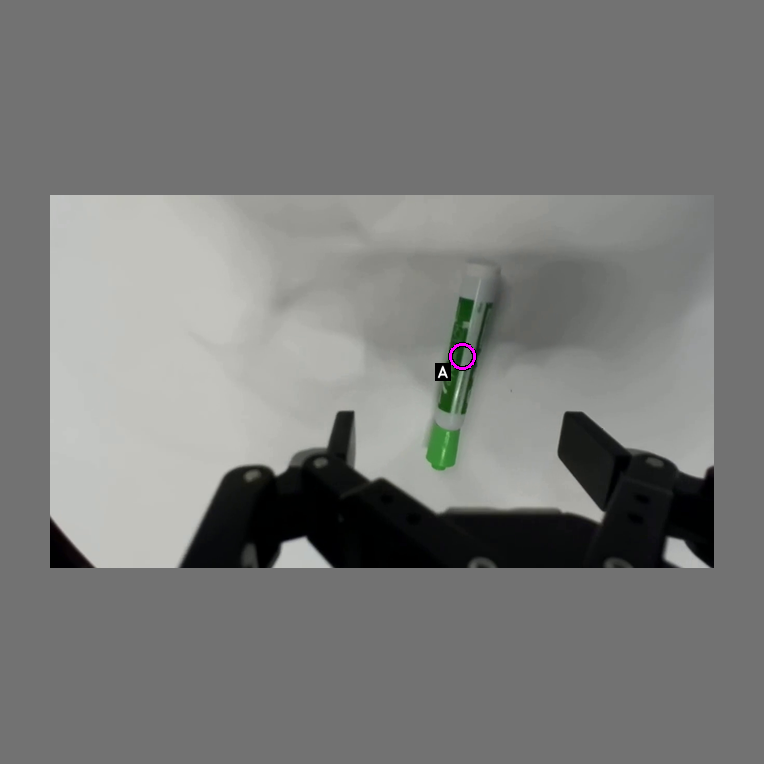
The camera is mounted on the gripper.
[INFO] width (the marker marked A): 2 cm
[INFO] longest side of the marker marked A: 12 cm
